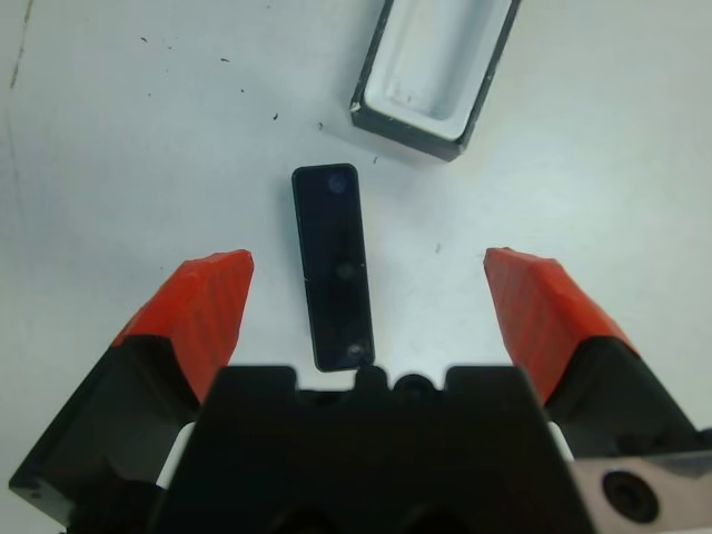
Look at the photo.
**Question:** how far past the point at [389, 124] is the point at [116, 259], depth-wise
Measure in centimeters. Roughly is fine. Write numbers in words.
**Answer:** Two centimetres

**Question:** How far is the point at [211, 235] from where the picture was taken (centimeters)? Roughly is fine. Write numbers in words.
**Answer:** Fifteen centimetres

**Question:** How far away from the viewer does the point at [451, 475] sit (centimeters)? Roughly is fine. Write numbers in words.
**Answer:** Four centimetres

